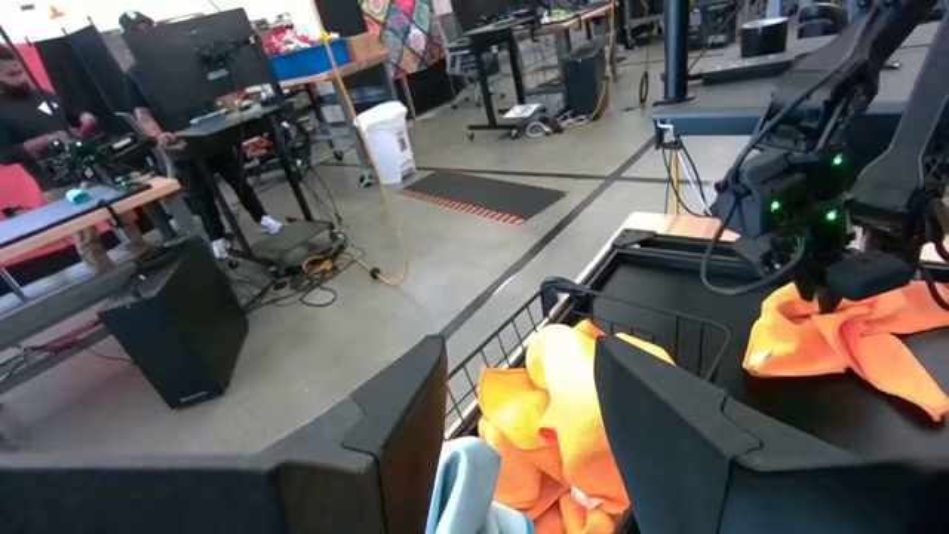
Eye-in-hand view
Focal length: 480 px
What's the forward offset of the blue-grey cloth at [466, 512] from the fingertips along the tool axis?
1: 13 cm
2: 7 cm
3: 4 cm
Answer:
1
Move the jaws to point at the blue-grey cloth at [466, 512]: how far each way?
1: 2 cm left and 18 cm down
2: 2 cm left and 18 cm up
Answer:
1
